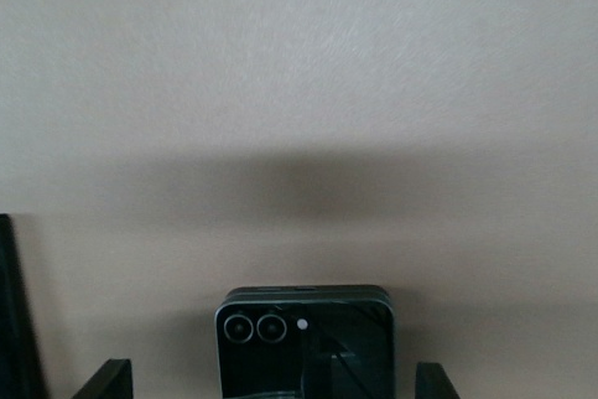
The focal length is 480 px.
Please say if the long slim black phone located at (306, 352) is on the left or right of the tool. Pretty sure it's right.
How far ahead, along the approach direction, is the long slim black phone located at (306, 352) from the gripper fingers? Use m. 0.020 m in the pointing direction.
